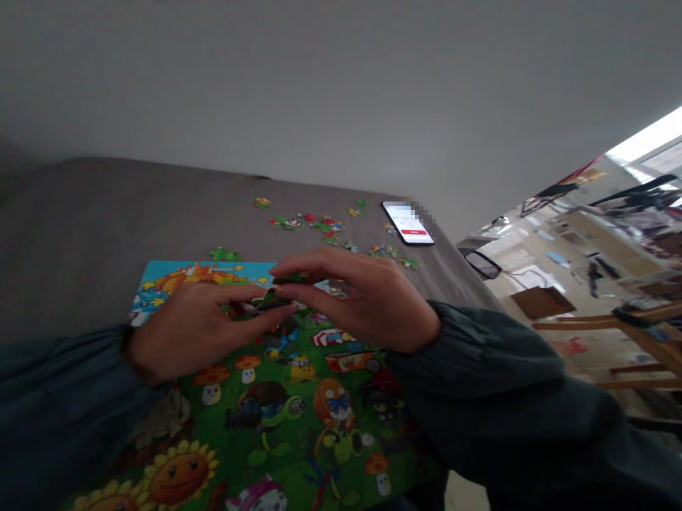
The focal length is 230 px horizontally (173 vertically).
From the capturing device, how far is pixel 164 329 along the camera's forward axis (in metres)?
0.138

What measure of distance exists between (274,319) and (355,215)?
1.155 ft

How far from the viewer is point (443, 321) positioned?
16.4cm

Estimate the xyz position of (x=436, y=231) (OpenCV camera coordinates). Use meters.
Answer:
(0.215, -0.074, 0.546)

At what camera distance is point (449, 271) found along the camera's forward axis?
0.464m

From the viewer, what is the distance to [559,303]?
1624mm

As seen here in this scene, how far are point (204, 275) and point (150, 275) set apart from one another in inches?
2.13

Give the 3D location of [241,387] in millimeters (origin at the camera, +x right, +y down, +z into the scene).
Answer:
(-90, 160, 198)

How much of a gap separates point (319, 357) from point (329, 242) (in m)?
0.228

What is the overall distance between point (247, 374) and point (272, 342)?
0.137 feet

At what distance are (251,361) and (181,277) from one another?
0.480 feet

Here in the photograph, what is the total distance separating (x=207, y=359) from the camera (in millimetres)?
148

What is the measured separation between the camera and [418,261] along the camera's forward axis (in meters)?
0.450

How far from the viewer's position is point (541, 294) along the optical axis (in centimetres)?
171.0

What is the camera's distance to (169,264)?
0.821ft

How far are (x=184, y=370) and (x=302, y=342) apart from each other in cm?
13.0

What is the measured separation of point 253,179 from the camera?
1.418ft

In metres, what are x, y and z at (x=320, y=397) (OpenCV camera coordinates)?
(-0.020, 0.185, 0.220)
